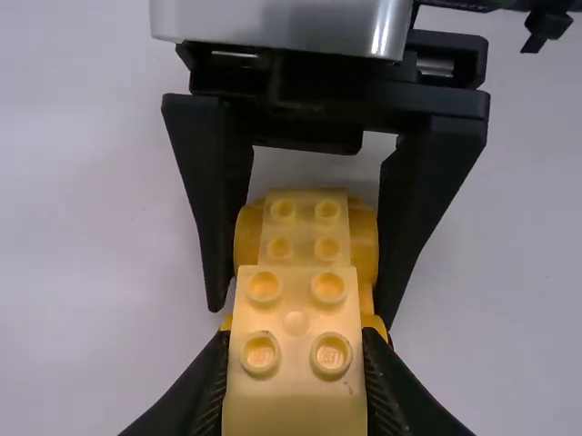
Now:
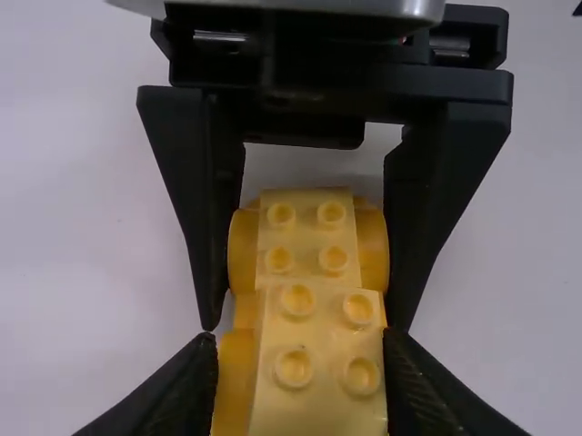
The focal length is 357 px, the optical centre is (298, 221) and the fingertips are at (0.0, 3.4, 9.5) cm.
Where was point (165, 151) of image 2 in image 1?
[184, 152]
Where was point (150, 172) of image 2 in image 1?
[166, 170]
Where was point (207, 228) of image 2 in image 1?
[216, 221]
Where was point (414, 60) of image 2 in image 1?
[403, 79]
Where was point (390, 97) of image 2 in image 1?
[383, 110]
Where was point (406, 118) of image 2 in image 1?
[399, 129]
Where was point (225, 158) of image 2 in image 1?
[235, 159]
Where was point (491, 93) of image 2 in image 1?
[470, 109]
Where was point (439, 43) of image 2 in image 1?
[427, 64]
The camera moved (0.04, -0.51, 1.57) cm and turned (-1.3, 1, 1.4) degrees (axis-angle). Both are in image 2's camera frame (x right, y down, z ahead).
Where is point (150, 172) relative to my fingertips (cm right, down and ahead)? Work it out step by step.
In image 1: (166, 170)
Lens distortion: small
Corrected for the turn = (166, 170) rotated by (1.3, -1, -1.4) degrees = (157, 165)
Disparity in x = 157 − 150 = 7 px, too small to triangulate
Depth by eye ≈ 18.3 cm
Right of the camera = (x − centre x) × depth / focal length = (150 − 298) × 18.3 / 357 = -7.6 cm
Down from the camera = (y − centre y) × depth / focal length = (172 − 221) × 18.3 / 357 = -2.5 cm
From the fingertips = (right, down, depth) − fingertips = (-7.6, -2.5, 18.3) − (0.0, 3.4, 9.5) = (-7.6, -5.9, 8.8) cm
Between the fingers? no
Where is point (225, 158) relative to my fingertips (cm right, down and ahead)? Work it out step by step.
In image 1: (235, 159)
Lens distortion: small, but the parallax is too slight for a reliable depth
Depth by eye ≈ 11.2 cm
Right of the camera = (x − centre x) × depth / focal length = (225 − 298) × 11.2 / 357 = -2.3 cm
Down from the camera = (y − centre y) × depth / focal length = (158 − 221) × 11.2 / 357 = -2.0 cm
From the fingertips = (right, down, depth) − fingertips = (-2.3, -2.0, 11.2) − (0.0, 3.4, 9.5) = (-2.3, -5.4, 1.7) cm
Between the fingers? no
